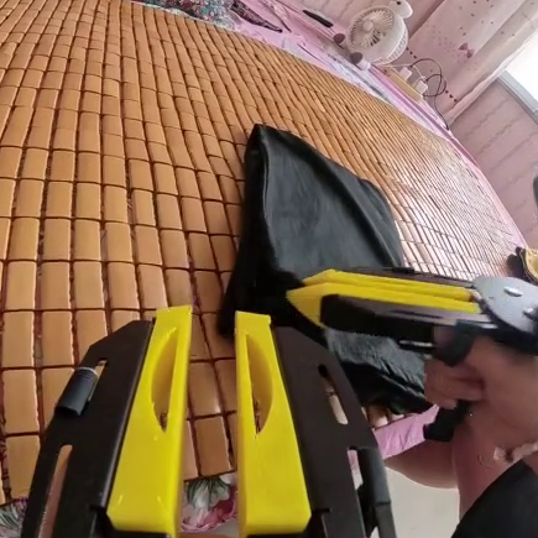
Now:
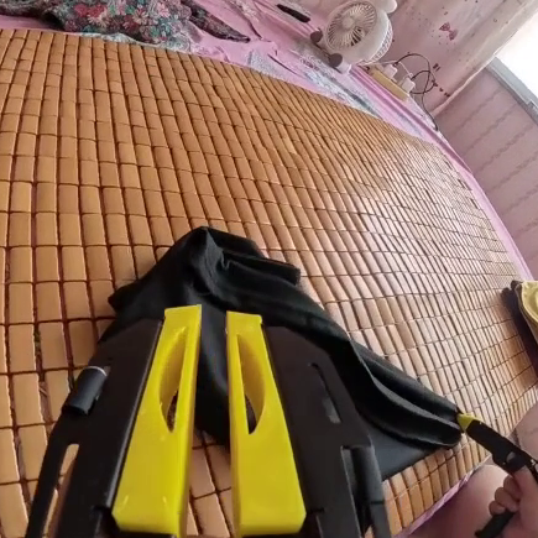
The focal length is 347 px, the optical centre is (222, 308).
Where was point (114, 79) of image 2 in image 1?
[173, 40]
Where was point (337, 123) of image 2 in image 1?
[358, 101]
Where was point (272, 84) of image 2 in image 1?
[303, 65]
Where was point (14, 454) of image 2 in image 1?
[97, 246]
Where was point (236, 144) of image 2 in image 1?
[277, 96]
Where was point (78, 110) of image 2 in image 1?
[150, 51]
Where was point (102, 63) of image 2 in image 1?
[163, 26]
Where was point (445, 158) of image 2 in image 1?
[455, 151]
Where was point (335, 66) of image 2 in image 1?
[356, 63]
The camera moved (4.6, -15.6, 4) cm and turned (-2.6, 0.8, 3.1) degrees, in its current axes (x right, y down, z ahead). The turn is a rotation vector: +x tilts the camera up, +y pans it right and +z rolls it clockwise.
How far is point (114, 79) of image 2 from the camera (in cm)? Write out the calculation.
Match in image 1: (173, 40)
Lens distortion: too large to triangulate
Estimated depth ≈ 44.7 cm
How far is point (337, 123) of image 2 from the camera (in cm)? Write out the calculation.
Match in image 1: (358, 101)
Lens distortion: too large to triangulate
Estimated depth ≈ 68.5 cm
